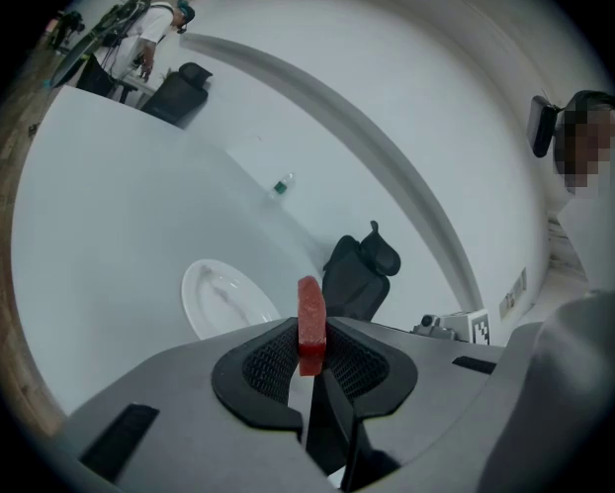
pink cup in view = No
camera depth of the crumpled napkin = Can't see any crumpled napkin
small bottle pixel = (280,184)
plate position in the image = (220,298)
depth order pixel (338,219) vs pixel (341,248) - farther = Pixel (338,219)
